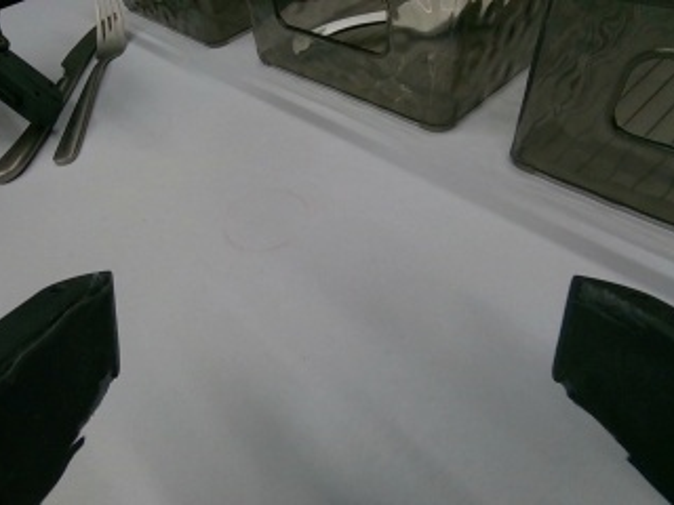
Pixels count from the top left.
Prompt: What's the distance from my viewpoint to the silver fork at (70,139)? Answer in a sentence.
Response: Looking through the camera, the silver fork at (70,139) is about 10.9 inches away.

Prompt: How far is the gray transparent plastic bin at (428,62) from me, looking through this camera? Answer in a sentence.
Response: The camera is separated from the gray transparent plastic bin at (428,62) by 8.2 inches.

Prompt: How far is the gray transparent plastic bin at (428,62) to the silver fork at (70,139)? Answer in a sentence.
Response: The gray transparent plastic bin at (428,62) and the silver fork at (70,139) are 8.2 inches apart.

